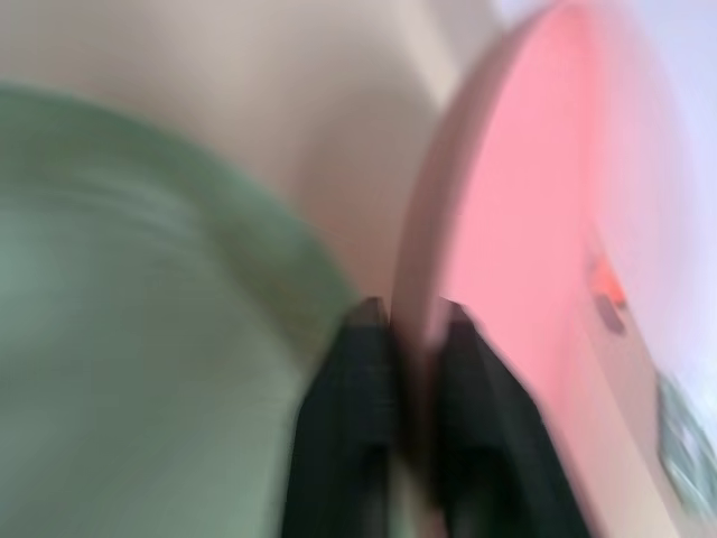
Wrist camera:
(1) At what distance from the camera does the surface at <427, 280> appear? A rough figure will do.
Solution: The camera is 8 centimetres from the surface at <427, 280>.
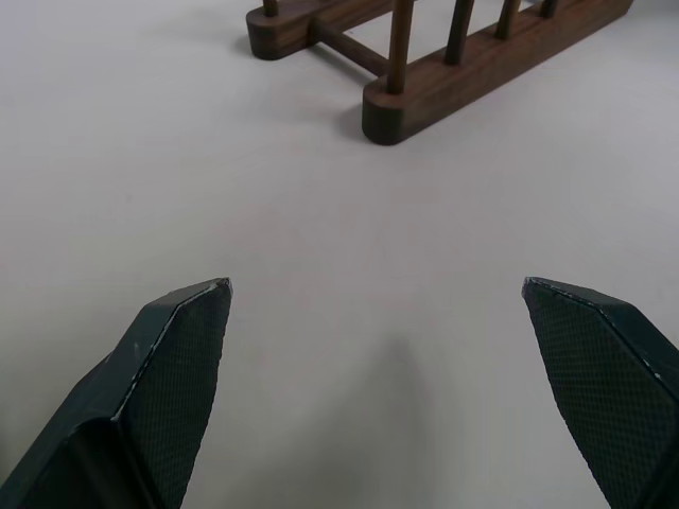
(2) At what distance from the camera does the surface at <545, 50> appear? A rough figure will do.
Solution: The camera is 23 centimetres from the surface at <545, 50>.
